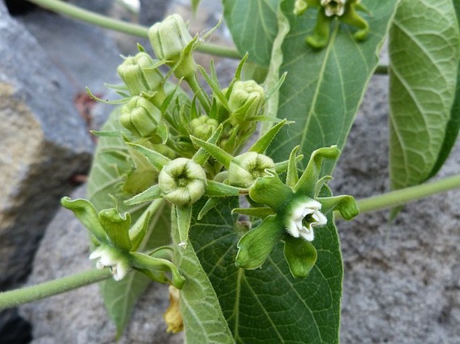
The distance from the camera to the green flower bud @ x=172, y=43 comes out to 0.178 meters.
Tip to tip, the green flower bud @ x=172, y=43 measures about 0.012 meters.
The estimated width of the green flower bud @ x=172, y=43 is 0.008 meters.
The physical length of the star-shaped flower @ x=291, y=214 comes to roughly 0.024 meters.
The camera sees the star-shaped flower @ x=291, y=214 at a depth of 0.151 meters.
